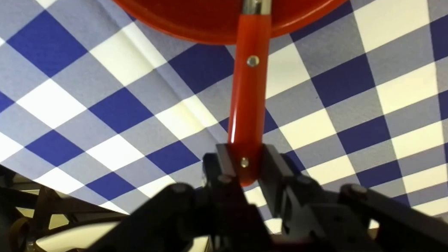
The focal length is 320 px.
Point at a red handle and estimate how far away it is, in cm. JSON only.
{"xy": [245, 128], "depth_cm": 15.7}
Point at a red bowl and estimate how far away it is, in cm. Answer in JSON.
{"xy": [194, 15], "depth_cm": 17.6}
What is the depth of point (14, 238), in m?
0.856
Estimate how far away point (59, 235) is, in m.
0.809
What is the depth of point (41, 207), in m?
0.919
